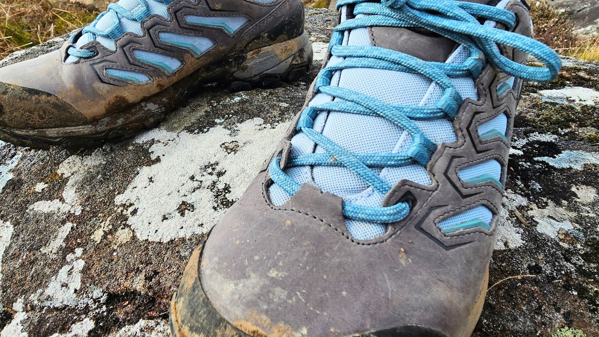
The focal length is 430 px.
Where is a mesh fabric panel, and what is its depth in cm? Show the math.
Location: (218, 20)
Edges: (185, 18), (247, 21)
Apparent size = √((247 − 185)² + (21 − 18)²) = 62 px
True size ≈ 3.7 cm
Depth = focal length × true size / apparent size = 430 × 3.7 / 62 = 25.7 cm
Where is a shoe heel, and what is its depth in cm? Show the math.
Location: (274, 65)
Edges: (231, 84), (311, 48)
Apparent size = √((311 − 231)² + (84 − 48)²) = 88 px
True size ≈ 6.0 cm
Depth = focal length × true size / apparent size = 430 × 6.0 / 88 = 29.3 cm
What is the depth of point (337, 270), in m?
0.132
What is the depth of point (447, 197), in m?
0.147
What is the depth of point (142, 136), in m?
0.260
